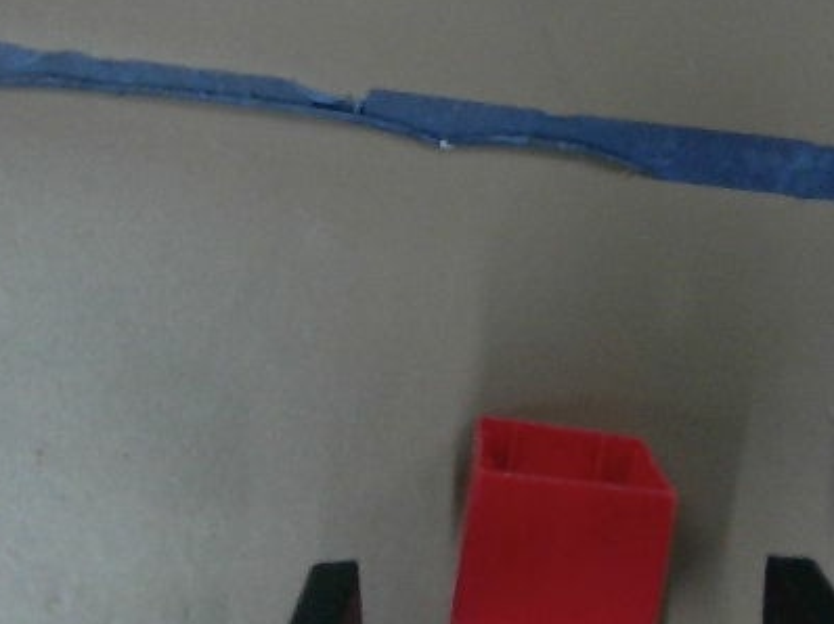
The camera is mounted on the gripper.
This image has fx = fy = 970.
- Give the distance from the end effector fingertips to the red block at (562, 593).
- 1.5 centimetres, roughly.
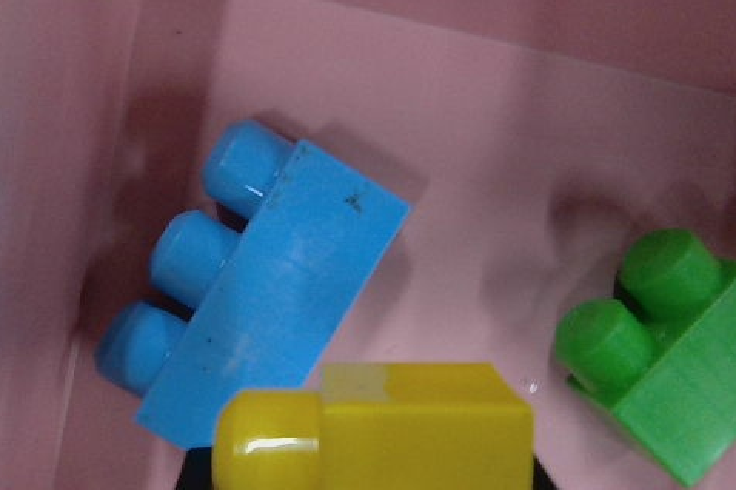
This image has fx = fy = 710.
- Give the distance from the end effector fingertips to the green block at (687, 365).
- 11.8 centimetres, roughly.
